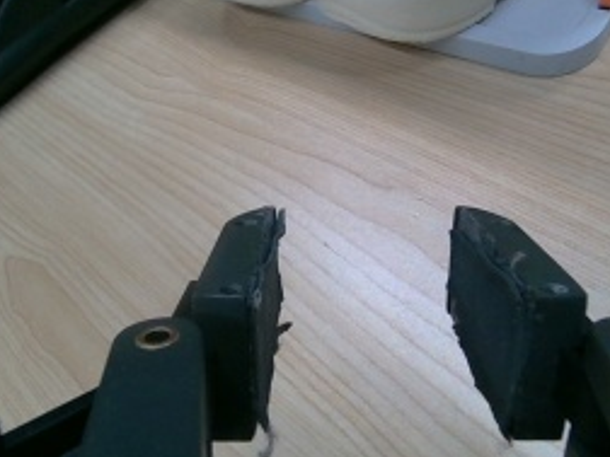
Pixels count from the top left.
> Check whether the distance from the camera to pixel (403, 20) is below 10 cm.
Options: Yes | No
No
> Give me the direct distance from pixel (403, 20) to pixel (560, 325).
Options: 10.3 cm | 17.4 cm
17.4 cm
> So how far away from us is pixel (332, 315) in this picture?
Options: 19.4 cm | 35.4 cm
19.4 cm
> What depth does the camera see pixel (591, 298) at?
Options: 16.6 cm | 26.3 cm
16.6 cm
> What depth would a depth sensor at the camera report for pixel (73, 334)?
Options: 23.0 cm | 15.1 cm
23.0 cm
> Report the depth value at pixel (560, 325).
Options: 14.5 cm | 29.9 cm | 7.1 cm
7.1 cm
